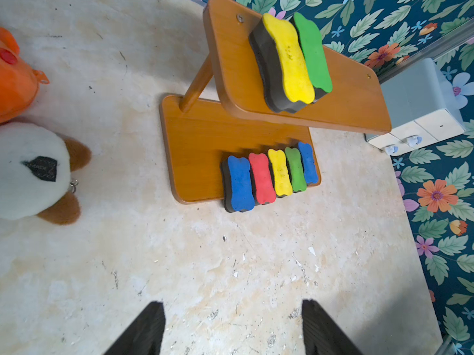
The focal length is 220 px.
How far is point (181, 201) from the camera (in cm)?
26.6
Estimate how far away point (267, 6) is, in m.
0.432
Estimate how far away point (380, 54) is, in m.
0.620
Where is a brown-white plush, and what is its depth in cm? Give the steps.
Location: (9, 165)
Edges: (5, 218), (15, 121)
Apparent size = √((15 - 5)² + (218 - 121)²) = 98 px
Actual size ≈ 7.3 cm
Distance = focal length · actual size / apparent size = 220 · 7.3 / 98 = 16.4 cm
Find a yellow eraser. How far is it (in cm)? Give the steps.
Location: (297, 84)
Edges: (277, 18), (302, 101)
Apparent size = √((302 - 277)² + (101 - 18)²) = 87 px
Actual size ≈ 6.7 cm
Distance = focal length · actual size / apparent size = 220 · 6.7 / 87 = 16.9 cm
